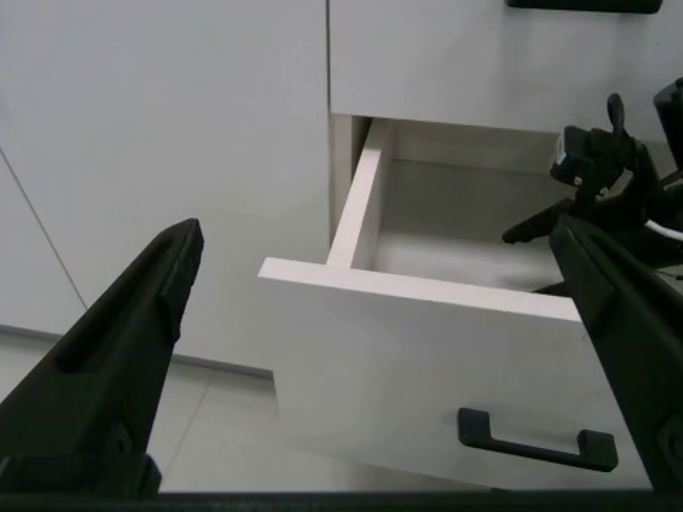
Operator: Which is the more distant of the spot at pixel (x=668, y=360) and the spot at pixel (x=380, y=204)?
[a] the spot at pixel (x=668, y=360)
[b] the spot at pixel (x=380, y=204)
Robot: b
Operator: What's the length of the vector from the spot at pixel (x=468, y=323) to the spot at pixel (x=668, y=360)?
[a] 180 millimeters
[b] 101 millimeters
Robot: a
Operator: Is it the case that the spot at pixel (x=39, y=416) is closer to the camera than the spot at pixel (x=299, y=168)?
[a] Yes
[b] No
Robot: a
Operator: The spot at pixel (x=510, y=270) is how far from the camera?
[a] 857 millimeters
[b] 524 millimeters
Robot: b
